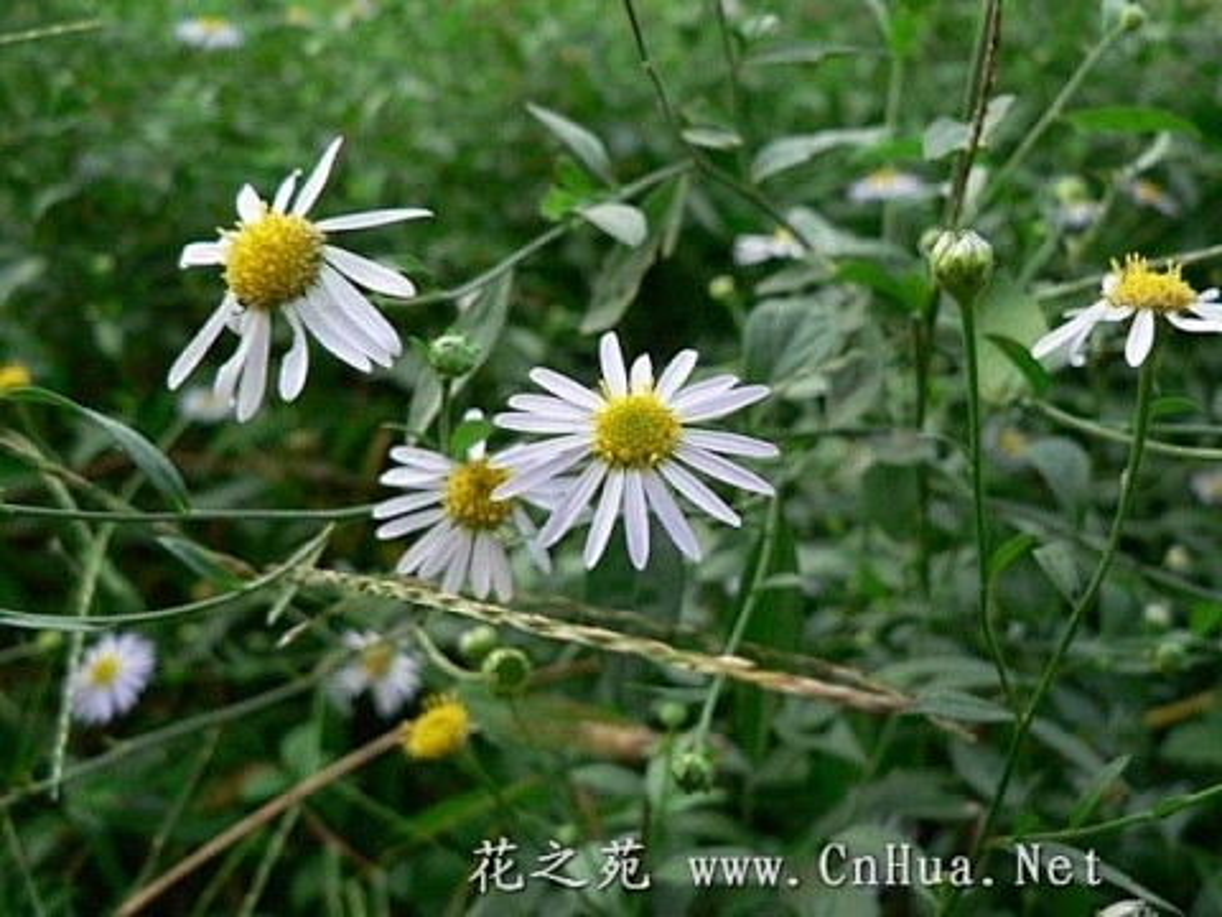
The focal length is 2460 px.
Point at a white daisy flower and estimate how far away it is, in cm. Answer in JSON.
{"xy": [294, 291], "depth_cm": 24.1}
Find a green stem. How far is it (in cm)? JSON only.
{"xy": [981, 505], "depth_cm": 22.3}
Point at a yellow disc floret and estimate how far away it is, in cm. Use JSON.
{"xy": [273, 261], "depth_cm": 24.2}
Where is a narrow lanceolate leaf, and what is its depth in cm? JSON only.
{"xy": [576, 141], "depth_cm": 27.5}
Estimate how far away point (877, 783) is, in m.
0.29
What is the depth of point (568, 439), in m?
0.23
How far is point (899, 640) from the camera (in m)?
0.31
